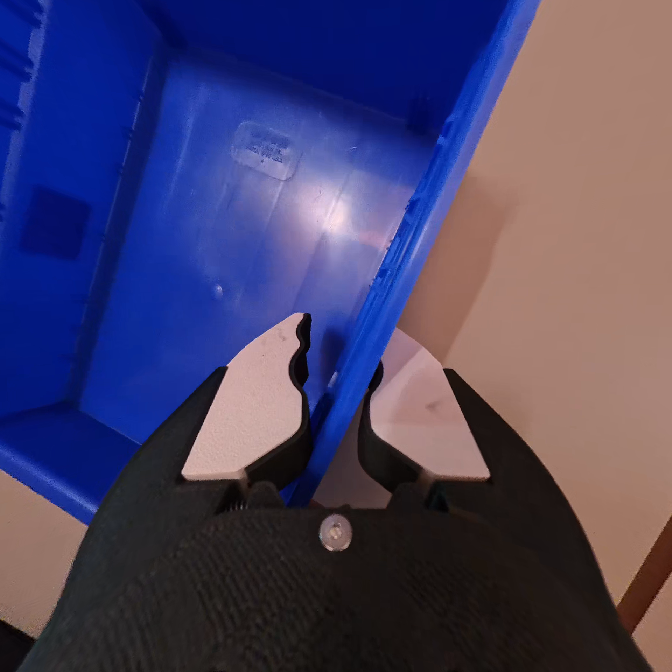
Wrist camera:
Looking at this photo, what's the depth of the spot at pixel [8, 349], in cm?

17.2 centimetres

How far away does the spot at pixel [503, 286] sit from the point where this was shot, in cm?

16.5 centimetres

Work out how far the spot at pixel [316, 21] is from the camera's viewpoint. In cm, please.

12.3 centimetres

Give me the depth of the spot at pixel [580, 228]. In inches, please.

6.1 inches

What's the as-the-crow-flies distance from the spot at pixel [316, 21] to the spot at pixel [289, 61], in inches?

1.3 inches

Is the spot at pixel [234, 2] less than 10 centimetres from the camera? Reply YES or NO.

NO

